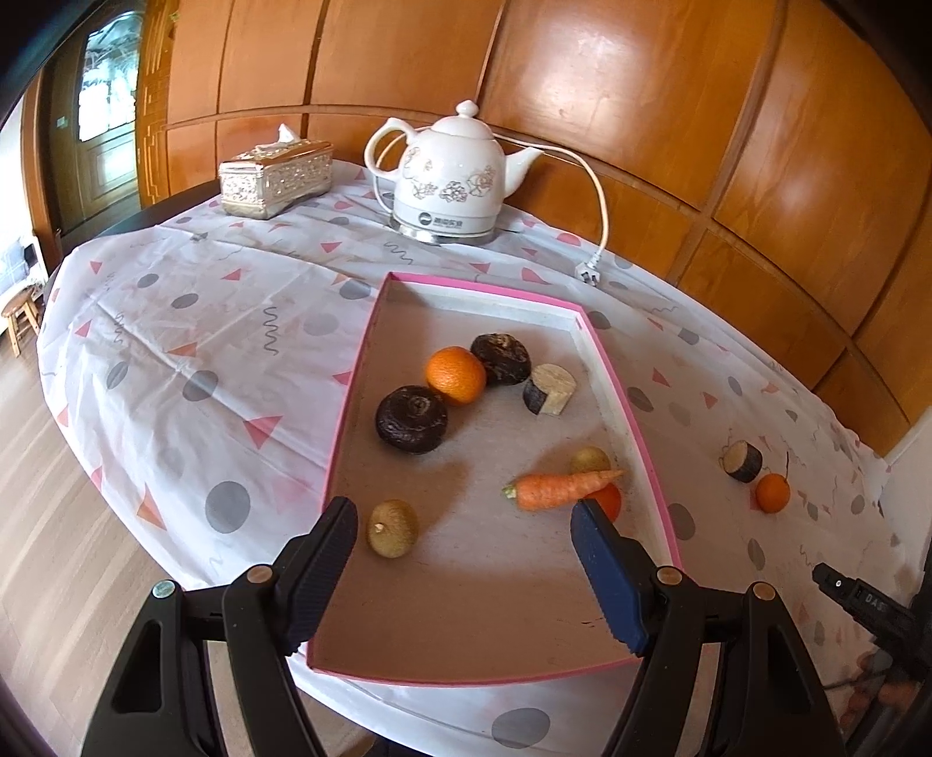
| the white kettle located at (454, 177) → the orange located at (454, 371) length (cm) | 29.0 |
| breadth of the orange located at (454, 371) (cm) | 3.9 |
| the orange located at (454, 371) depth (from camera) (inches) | 8.6 |
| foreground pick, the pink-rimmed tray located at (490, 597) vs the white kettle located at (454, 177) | pink-rimmed tray |
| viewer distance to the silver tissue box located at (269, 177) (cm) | 37.8 |
